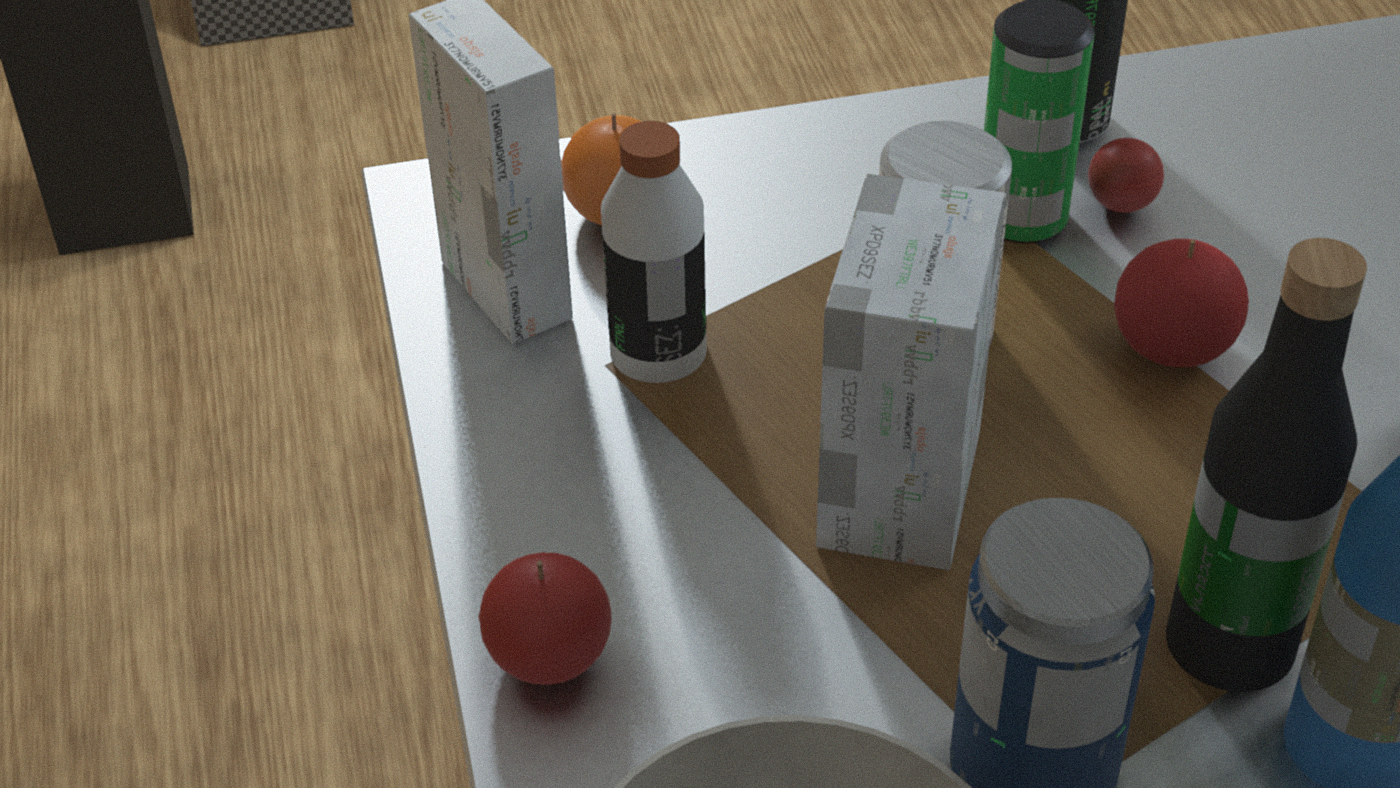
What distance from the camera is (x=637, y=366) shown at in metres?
1.089

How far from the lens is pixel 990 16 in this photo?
270.9cm

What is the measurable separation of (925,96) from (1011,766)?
0.541 meters

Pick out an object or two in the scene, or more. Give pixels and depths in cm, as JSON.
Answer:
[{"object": "can", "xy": [1039, 110], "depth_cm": 110.4}, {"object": "box", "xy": [906, 368], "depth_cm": 91.2}]

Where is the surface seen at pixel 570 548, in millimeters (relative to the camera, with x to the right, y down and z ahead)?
(-64, 76, 1011)

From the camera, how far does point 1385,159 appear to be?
4.017 ft

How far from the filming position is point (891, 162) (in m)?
1.030

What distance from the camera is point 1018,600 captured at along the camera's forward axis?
2.619 ft

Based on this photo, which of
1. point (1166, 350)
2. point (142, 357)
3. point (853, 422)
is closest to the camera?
point (853, 422)

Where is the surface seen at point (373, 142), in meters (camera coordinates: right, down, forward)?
(-0.401, -0.309, 2.531)

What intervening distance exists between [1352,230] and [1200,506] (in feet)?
1.164

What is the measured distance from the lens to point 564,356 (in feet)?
3.646

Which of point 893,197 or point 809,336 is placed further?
point 809,336

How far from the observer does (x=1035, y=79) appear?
1.091 metres

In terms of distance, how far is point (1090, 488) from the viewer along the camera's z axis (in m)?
1.034

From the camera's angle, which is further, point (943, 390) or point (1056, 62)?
point (1056, 62)

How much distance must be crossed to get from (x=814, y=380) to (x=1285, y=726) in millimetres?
307

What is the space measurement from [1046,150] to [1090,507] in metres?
0.341
